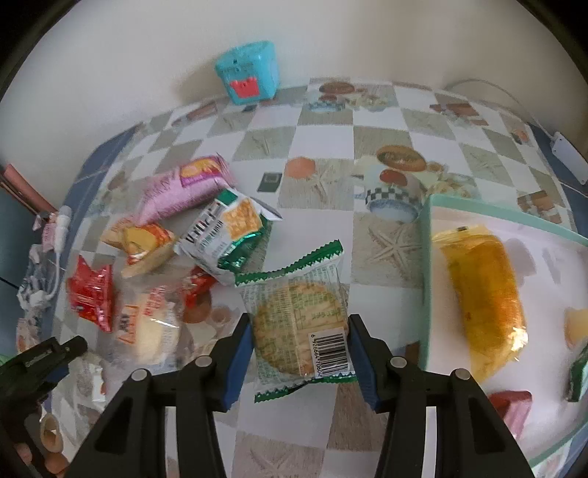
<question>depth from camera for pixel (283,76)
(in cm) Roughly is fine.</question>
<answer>approx. 29 cm</answer>
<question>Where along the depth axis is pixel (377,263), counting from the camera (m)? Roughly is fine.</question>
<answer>approx. 0.16 m</answer>
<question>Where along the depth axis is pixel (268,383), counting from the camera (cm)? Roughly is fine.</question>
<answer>approx. 11 cm</answer>
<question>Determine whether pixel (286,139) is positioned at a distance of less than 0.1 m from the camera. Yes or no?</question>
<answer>no</answer>
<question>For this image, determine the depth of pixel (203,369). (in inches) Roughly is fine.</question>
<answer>approx. 3 in</answer>
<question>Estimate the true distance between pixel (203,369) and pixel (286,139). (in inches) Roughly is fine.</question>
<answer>approx. 9 in</answer>
